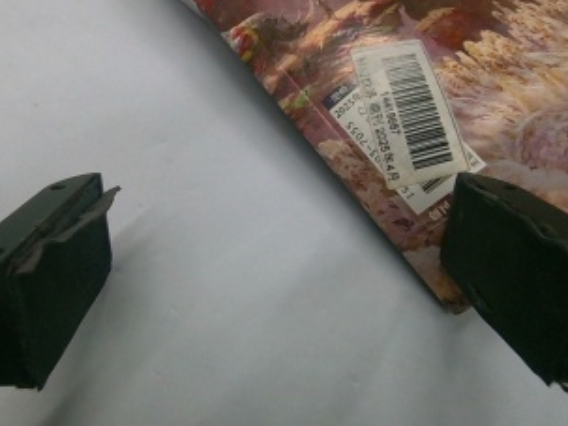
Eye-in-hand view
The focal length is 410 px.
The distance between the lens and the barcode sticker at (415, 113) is 11.9 cm.
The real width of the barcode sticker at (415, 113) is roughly 2.6 cm.
